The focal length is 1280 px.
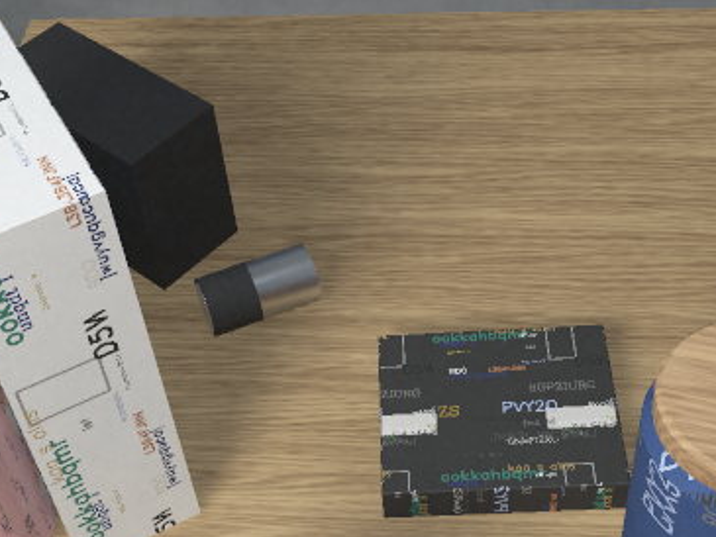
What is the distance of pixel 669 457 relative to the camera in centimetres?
45.9

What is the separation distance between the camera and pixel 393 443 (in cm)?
60.5

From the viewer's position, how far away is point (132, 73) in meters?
0.699

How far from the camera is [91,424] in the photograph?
1.746 ft

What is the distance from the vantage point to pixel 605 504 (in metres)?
0.594

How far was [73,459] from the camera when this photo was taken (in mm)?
541

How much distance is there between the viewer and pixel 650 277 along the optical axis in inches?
27.43

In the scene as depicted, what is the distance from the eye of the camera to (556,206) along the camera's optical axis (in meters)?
0.740

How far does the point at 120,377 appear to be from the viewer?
523 millimetres

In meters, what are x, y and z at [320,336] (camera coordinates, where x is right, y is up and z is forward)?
(-0.020, -0.036, 0.684)
